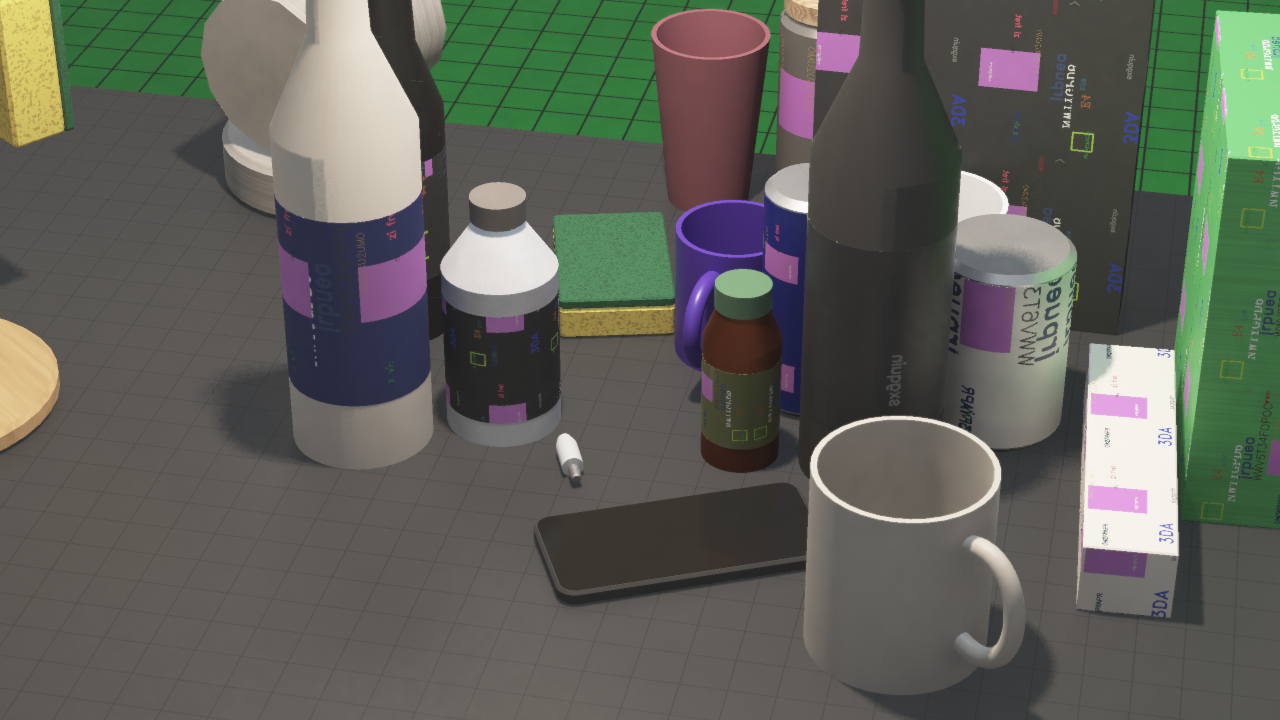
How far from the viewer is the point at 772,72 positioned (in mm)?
3508

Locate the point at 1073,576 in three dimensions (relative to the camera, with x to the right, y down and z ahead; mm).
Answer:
(218, 109, 1355)

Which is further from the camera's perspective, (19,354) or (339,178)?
(19,354)

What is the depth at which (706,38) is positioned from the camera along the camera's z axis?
5.488 ft

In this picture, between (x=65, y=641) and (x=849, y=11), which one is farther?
(x=849, y=11)

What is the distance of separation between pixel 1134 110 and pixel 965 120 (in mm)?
93

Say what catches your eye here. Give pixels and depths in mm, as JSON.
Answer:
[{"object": "bottle", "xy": [741, 375], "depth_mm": 1401}, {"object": "mug", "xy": [906, 572], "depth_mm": 1237}]

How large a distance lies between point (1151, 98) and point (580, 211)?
1.912 metres

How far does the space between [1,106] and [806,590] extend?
0.540 meters

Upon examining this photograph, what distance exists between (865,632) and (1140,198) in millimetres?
533

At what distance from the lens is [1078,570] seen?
134.5cm

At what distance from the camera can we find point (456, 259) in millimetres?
1416

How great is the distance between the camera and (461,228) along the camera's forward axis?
1660 millimetres

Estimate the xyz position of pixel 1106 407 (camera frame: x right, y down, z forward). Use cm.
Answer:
(24.5, 2.5, 141.6)

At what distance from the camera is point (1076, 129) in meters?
1.491

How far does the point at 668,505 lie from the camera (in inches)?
54.86

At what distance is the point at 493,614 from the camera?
1.328 metres

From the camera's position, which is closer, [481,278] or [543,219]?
[481,278]
